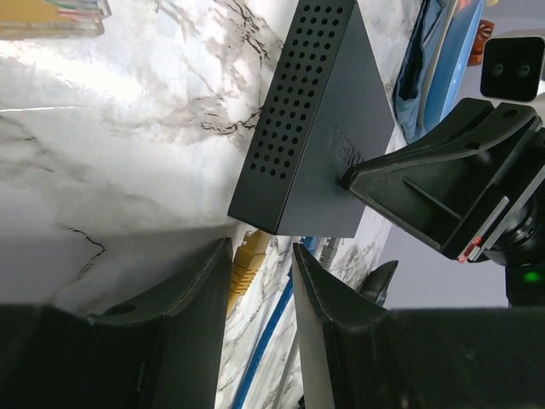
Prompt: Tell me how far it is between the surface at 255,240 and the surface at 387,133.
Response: Looks like 144 millimetres.

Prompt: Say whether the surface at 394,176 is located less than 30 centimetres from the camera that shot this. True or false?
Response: True

